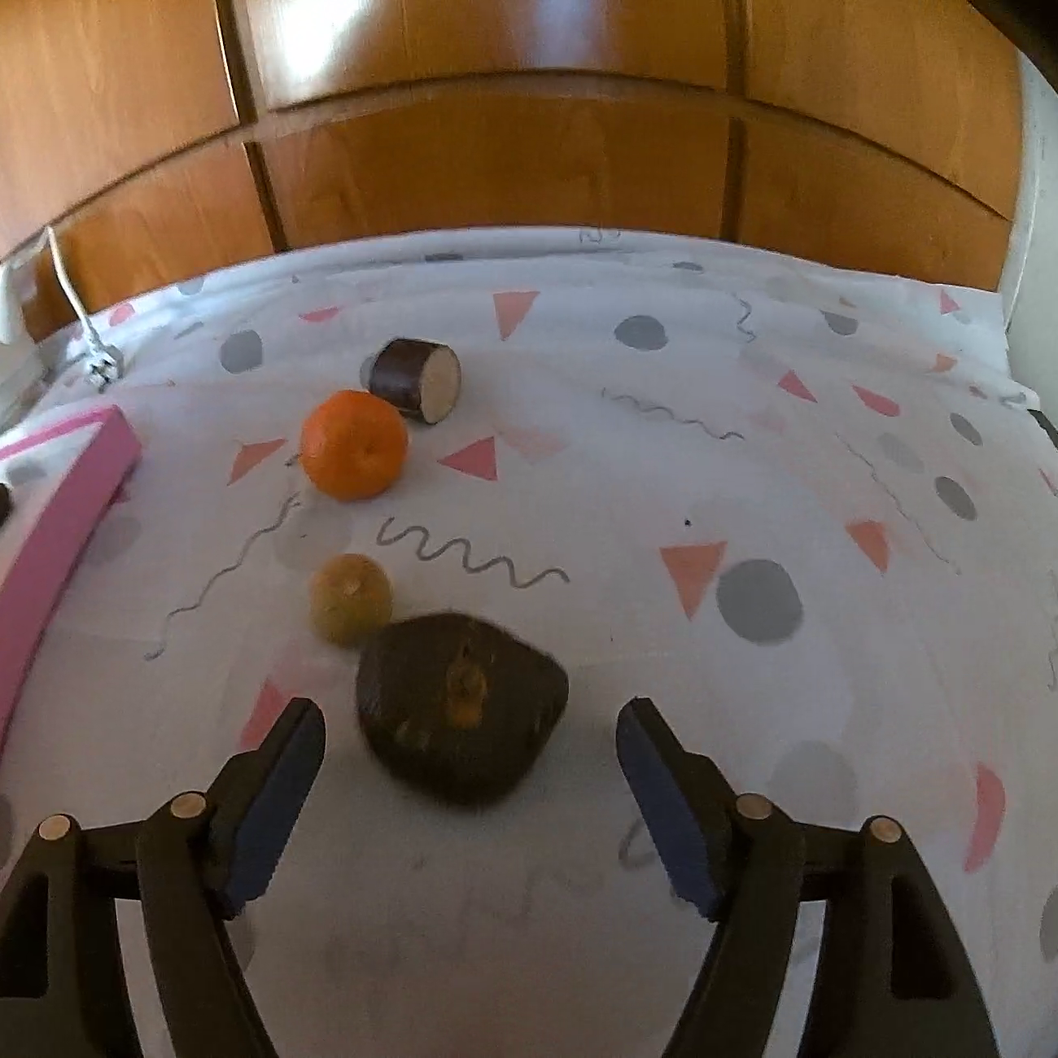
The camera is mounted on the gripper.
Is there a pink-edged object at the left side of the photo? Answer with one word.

Yes

The small yellowish fruit seen at (351, 599) — how wide is it in reality? In centimeters, please.

About 2.3 centimeters.

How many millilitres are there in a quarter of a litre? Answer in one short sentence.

There are 250 millilitres in a quarter of a litre.

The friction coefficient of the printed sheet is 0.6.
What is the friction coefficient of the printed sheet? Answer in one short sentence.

The friction coefficient of the printed sheet is 0.6.

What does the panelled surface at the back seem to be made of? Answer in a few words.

Varnished wood

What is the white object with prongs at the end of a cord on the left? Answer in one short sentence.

It is an electrical plug.

